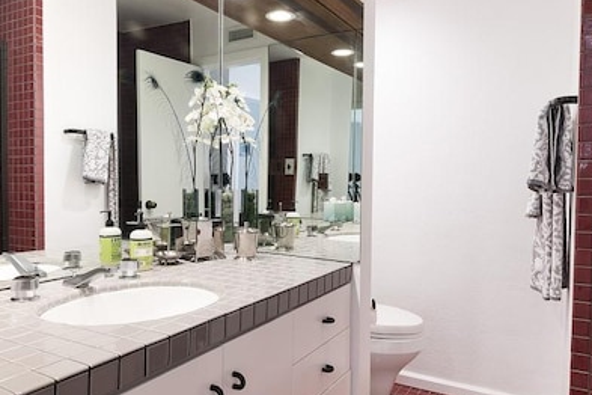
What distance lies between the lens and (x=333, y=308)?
175cm

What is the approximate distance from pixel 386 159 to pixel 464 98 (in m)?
0.54

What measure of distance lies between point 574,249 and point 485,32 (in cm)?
153

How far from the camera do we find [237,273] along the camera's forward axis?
5.36ft

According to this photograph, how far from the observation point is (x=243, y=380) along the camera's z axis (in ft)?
3.90

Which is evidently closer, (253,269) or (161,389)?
(161,389)

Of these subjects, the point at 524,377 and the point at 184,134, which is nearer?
the point at 184,134

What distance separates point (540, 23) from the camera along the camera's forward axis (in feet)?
7.68

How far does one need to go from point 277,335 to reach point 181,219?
2.47 ft

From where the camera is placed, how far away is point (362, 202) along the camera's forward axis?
6.41 ft

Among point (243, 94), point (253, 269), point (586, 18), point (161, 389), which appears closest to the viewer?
point (161, 389)

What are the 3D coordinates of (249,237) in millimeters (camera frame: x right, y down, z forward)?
(-189, 161, 1916)

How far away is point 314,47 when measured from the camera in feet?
7.07

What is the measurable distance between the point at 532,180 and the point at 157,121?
1418 mm

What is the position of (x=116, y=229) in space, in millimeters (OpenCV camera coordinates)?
(-605, 109, 1602)

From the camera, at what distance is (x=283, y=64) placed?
2157 mm

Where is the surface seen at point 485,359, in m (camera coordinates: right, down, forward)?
(1.03, 0.88, 2.56)

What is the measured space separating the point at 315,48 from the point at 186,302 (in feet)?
4.24

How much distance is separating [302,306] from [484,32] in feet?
6.04

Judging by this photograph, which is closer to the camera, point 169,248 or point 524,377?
point 169,248

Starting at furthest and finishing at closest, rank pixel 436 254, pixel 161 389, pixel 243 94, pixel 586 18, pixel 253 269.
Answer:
pixel 436 254, pixel 243 94, pixel 253 269, pixel 586 18, pixel 161 389

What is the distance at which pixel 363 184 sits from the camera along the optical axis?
1971 millimetres

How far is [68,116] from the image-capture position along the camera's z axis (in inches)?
56.3
